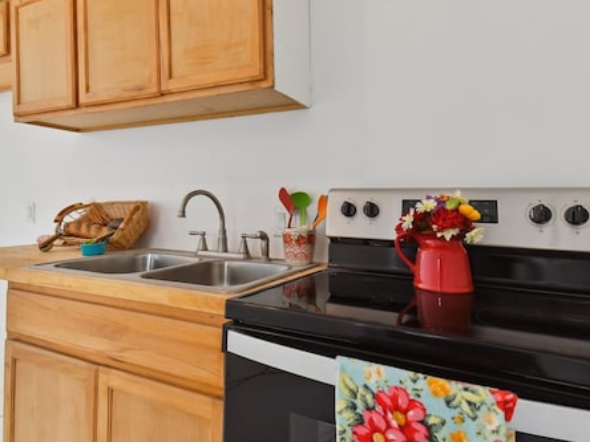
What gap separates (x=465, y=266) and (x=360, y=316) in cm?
37

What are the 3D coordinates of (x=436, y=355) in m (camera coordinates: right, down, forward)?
(0.22, 0.21, 0.62)

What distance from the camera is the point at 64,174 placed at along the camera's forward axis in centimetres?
210

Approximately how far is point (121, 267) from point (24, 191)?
1.09m

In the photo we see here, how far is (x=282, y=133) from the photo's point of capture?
4.96 feet

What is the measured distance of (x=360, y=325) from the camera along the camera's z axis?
2.25 ft

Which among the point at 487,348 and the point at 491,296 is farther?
the point at 491,296

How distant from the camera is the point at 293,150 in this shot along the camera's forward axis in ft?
4.90

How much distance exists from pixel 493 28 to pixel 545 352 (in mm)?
1012

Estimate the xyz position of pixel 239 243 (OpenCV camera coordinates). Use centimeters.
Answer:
(-22, 9, 161)

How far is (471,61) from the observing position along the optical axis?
47.3 inches

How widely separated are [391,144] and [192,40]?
742mm

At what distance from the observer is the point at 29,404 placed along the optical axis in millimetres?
1254

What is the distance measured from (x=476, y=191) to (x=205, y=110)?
1.05 metres

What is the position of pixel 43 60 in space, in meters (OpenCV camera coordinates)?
(-1.02, -0.65, 1.65)

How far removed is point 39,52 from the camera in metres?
1.66

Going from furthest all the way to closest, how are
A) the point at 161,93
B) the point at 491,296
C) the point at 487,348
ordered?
the point at 161,93 > the point at 491,296 > the point at 487,348

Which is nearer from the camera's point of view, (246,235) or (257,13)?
(257,13)

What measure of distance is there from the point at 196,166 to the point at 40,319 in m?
0.80

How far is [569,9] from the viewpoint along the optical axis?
1073 millimetres

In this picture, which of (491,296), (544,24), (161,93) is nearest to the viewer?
(491,296)

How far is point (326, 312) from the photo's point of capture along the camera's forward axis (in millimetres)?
757

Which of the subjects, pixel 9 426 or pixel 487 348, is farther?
pixel 9 426
